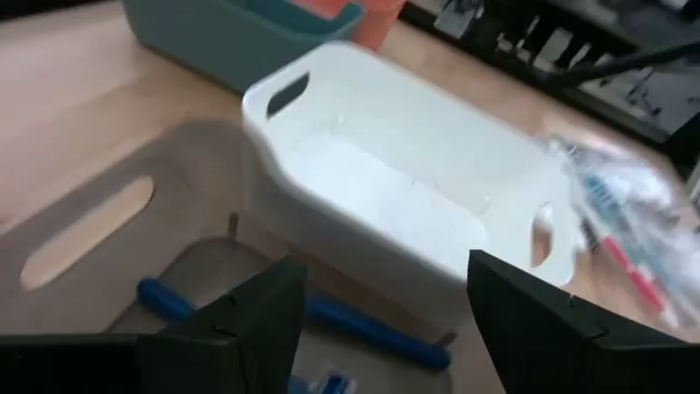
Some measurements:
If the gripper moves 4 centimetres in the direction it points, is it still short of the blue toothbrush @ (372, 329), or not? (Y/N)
Y.
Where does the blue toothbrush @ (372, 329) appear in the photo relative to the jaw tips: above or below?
Below.
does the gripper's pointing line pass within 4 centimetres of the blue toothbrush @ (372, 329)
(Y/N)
N.
